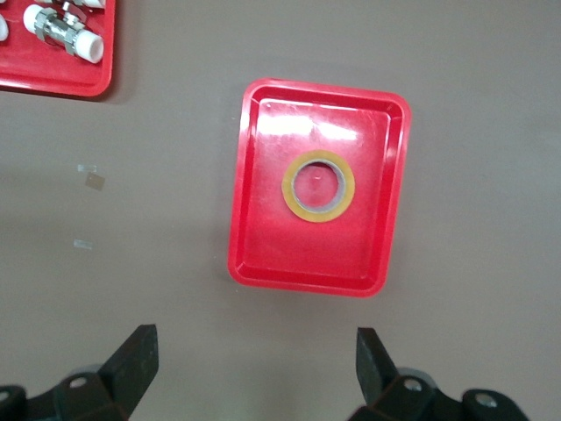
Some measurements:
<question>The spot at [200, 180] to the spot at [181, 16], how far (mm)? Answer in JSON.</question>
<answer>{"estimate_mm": 259}</answer>
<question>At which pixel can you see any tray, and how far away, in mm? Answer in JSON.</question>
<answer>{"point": [254, 254], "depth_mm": 582}</answer>
